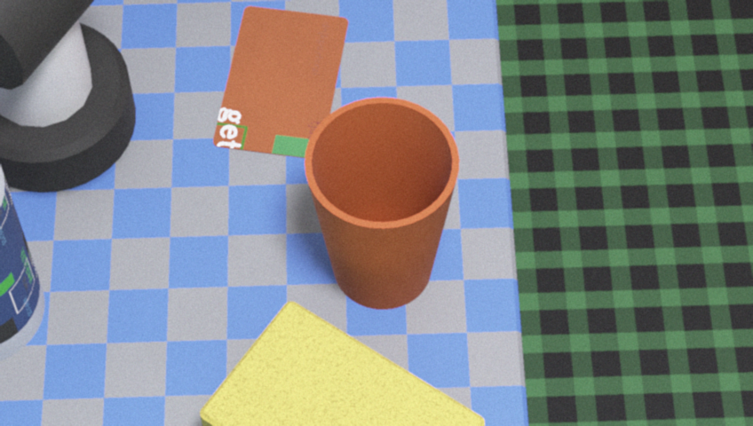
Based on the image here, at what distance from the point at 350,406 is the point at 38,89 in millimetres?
206

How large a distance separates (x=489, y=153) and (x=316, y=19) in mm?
117

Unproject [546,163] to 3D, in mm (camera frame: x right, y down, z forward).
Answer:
(151, -44, 1660)

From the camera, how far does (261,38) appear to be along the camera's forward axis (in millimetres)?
942

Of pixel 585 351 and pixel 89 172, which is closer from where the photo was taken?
pixel 89 172

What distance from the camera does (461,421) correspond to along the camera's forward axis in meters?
0.795

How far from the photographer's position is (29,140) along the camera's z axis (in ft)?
2.857

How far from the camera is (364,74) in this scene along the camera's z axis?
0.931 m

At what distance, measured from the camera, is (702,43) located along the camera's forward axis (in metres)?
1.725

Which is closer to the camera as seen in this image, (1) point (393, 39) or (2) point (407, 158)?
(2) point (407, 158)

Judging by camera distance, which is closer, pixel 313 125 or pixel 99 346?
pixel 99 346

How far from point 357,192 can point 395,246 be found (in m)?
0.066

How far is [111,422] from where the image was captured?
83.6 cm

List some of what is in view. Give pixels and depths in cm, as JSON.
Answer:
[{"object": "card", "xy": [280, 81], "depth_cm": 92.8}]

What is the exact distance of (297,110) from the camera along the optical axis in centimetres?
91.9

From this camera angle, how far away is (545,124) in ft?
5.515

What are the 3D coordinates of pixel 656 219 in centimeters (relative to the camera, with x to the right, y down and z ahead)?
(24.5, 0.6, 163.0)

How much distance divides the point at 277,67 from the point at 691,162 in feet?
2.619
